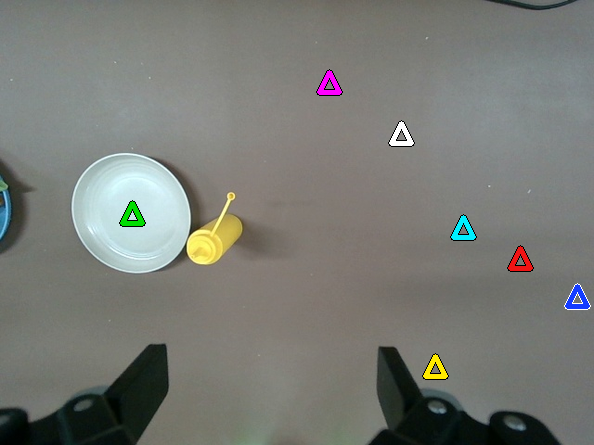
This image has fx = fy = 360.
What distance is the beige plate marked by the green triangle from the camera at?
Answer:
60.4 cm
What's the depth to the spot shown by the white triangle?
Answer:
56.3 cm
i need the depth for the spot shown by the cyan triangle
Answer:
58.7 cm
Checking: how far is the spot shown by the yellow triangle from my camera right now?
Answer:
63.5 cm
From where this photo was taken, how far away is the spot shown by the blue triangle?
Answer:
59.9 cm
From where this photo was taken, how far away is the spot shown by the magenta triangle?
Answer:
55.5 cm
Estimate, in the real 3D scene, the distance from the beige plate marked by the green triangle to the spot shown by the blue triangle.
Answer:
76.4 cm
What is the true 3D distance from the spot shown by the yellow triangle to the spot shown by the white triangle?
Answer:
41.2 cm
